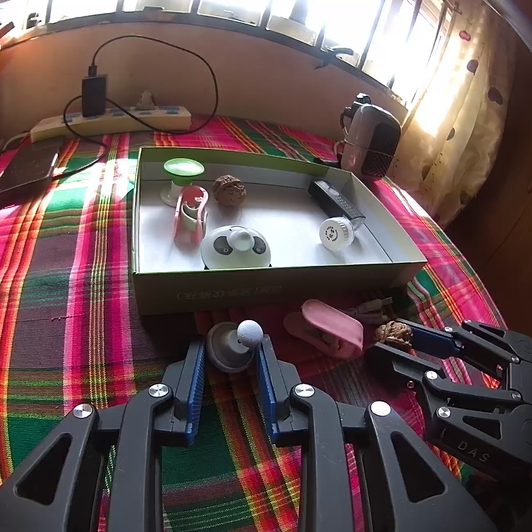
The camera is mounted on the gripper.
### How far back from the lens is the white ball? A rough figure will do. Spell it out.
ten centimetres

### The walnut: how wide? A rough figure will do. Spell it out.
three centimetres

### Measure the straight-line distance from the walnut at (x=228, y=190) to the shallow green-rimmed box at (x=271, y=287). A rough figure will do. Spell it out.
ten centimetres

### The panda-faced lid or the white round cap: which one is farther away from the camera?
the white round cap

### the pink clip or the shallow green-rimmed box nearer to camera
the shallow green-rimmed box

### Give the depth of the power strip relative to the camera. A rough figure will do. Spell it out.
twenty-eight centimetres

### Find the true width of the white ball. A rough figure will do. Spell it out.
one centimetre

